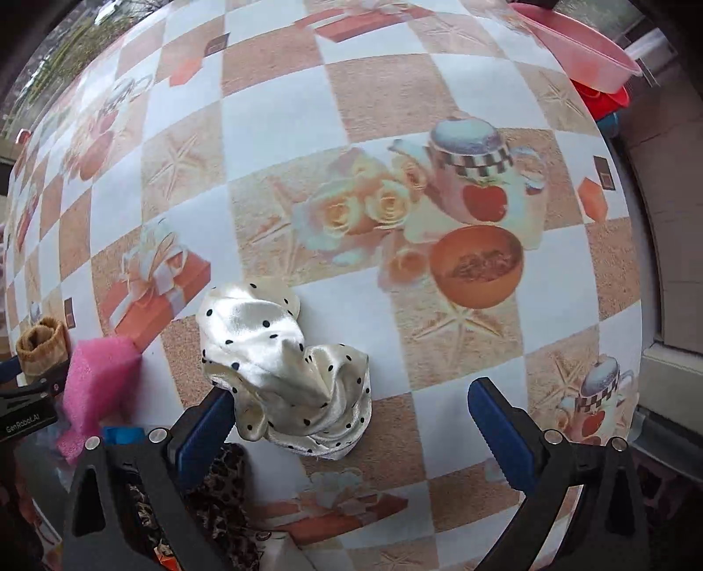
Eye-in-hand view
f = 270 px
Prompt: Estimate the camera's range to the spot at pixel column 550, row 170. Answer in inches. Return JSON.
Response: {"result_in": 4.5}

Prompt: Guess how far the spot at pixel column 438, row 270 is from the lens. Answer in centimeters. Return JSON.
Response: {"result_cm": 12.2}

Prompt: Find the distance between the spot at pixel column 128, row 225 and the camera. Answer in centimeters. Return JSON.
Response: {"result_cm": 12.4}

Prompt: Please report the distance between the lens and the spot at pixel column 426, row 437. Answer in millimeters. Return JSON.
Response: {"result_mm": 127}

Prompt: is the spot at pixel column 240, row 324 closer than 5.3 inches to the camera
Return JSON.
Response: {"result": true}

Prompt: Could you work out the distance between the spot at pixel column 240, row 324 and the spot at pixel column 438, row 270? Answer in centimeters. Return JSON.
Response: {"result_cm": 8.9}

